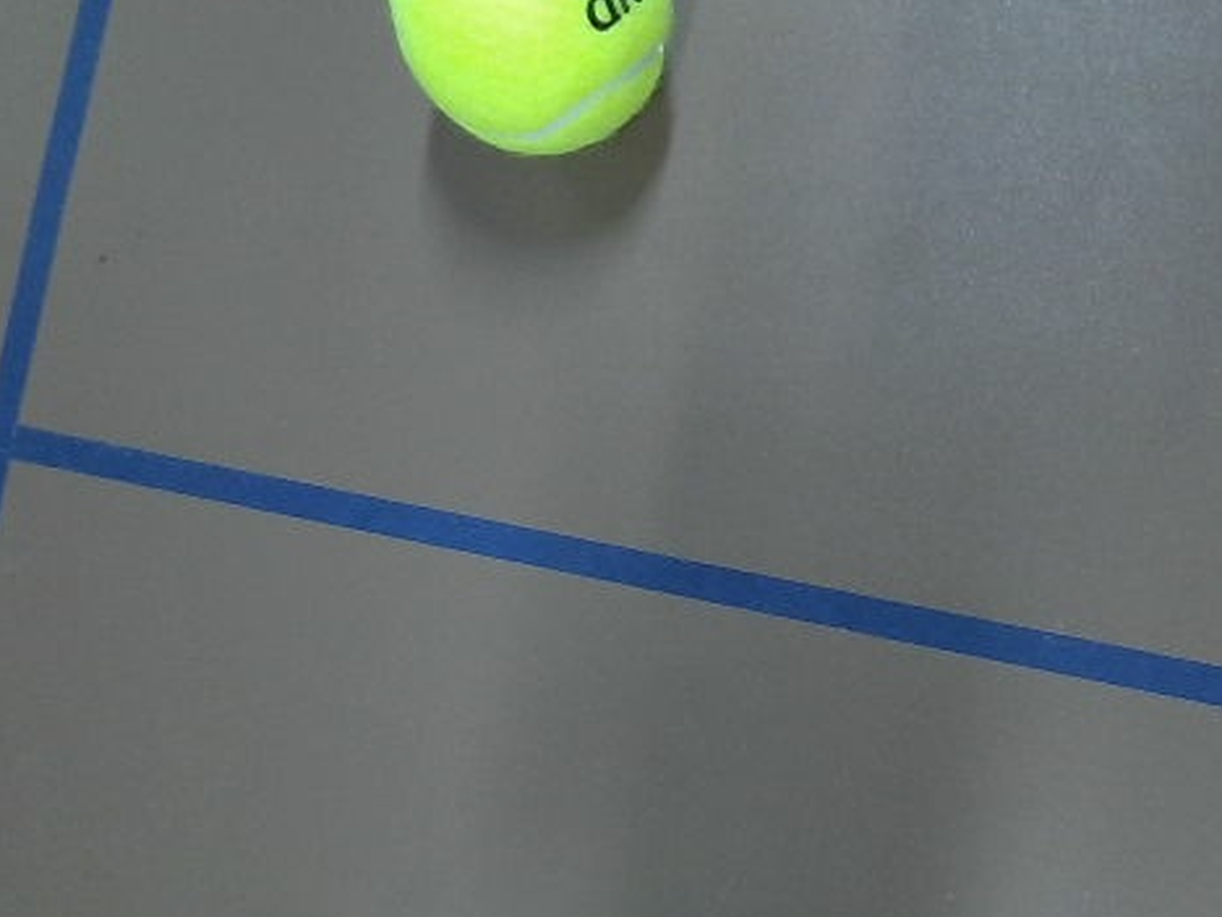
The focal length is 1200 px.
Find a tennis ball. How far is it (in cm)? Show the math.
Pixel: (536, 61)
Edge pixels: (406, 62), (661, 62)
Size in the image = 661 − 406 = 255 px
Physical size ≈ 6.2 cm
Distance = focal length × physical size / size in the image = 1200 × 6.2 / 255 = 29.2 cm
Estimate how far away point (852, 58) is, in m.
0.33
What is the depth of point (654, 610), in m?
0.33
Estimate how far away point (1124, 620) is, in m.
0.32
